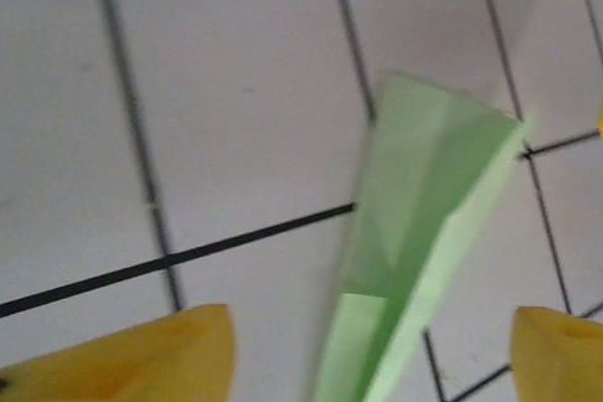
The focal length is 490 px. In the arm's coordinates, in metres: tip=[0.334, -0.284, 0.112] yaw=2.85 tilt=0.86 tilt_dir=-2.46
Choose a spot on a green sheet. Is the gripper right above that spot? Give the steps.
Green sheet: at (444, 150)
Spot straight below the gripper: (213, 295)
Error right in the image ≈ 0.110 m
Error up in the image ≈ 0.065 m
Image right, in the arm's axes = (cos(yaw), sin(yaw)) = (cos(2.85), sin(2.85)) = (-0.958, 0.287)
Image up, in the arm's axes = (-sin(yaw), cos(yaw)) = (-0.287, -0.958)
Move = error right * image right + error up * image up = 0.110 * (-0.958, 0.287) + 0.065 * (-0.287, -0.958) = (-0.124, -0.031) m
New position = tip + move = (0.334, -0.284) + (-0.124, -0.031) = (0.210, -0.315) m
Distance to move = sqrt((-0.124)^2 + (-0.031)^2) = 0.128 m
Lined up (within 0.02 m)? 0.128 >= 0.02, so no
